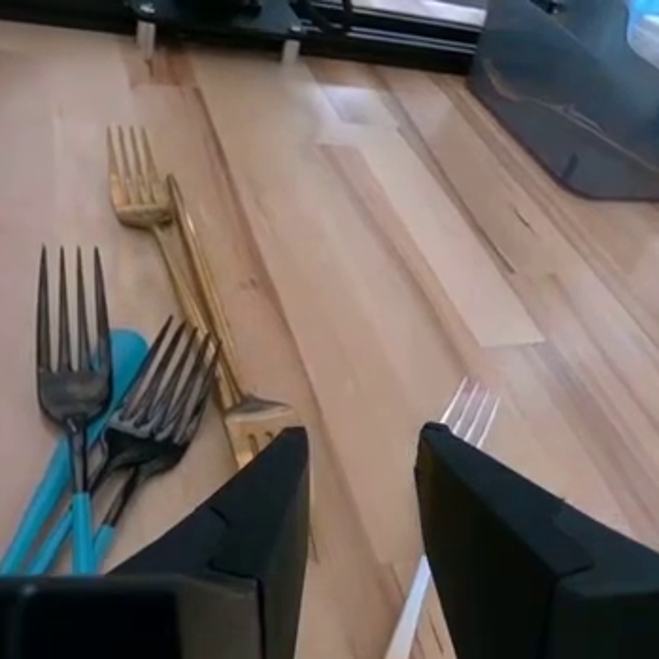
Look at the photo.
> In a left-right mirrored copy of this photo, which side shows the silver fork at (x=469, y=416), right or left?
left
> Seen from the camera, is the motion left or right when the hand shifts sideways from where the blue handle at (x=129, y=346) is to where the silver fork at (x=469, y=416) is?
right
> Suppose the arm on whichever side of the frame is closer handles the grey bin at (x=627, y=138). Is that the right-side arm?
yes
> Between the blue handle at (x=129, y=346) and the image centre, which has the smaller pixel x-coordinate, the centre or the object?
the object
